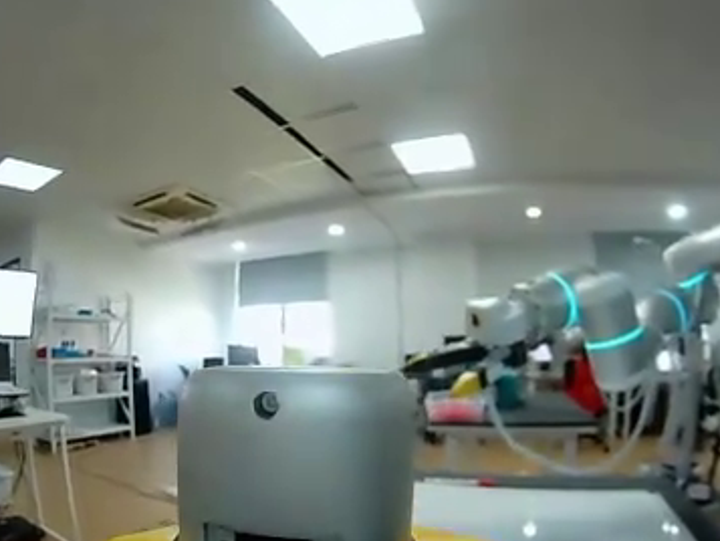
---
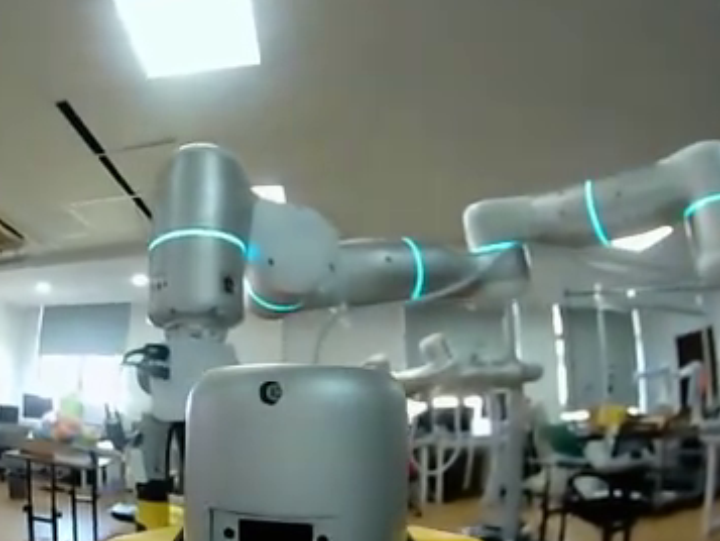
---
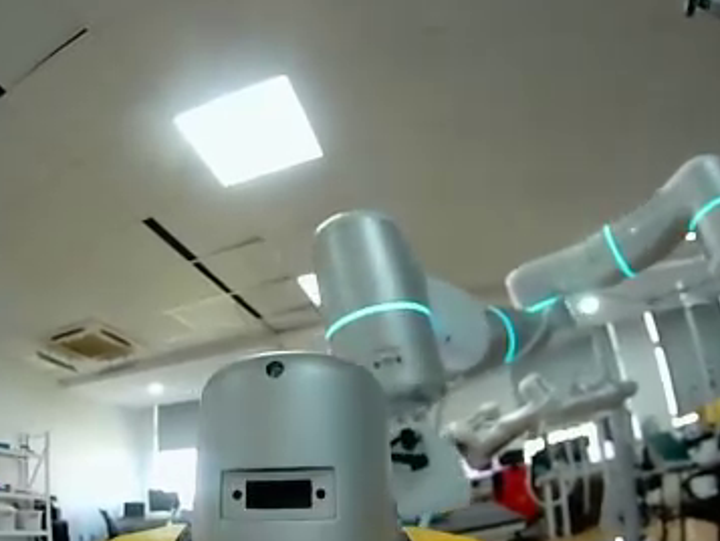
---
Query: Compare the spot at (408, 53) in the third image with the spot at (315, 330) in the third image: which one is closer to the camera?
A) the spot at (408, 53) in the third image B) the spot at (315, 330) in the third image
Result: A
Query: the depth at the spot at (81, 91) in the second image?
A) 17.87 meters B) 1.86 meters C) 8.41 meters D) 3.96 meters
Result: B
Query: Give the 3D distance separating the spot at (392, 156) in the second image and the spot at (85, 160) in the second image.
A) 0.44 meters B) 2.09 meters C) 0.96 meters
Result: B
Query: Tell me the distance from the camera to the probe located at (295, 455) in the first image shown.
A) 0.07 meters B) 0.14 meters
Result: A
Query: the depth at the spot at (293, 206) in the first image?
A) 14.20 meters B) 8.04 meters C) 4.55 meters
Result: C
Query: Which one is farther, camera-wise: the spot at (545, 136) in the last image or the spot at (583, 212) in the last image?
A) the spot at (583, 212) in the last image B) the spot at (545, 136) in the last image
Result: A
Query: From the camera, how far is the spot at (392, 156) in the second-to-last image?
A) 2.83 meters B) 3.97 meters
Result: A
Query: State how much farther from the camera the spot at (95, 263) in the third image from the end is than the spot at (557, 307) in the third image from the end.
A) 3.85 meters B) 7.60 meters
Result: A
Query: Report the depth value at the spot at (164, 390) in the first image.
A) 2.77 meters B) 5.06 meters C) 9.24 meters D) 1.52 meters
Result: B
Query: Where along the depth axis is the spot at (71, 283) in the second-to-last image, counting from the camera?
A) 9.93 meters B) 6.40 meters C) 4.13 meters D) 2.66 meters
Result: C
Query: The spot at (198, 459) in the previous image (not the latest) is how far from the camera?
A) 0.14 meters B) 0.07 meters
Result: B
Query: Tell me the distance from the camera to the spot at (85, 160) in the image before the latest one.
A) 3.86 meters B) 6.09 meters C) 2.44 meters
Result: C
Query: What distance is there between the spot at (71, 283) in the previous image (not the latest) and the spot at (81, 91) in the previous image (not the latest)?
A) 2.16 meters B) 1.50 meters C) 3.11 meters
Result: C
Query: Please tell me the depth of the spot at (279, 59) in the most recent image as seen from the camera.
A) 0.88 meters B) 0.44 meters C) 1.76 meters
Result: C
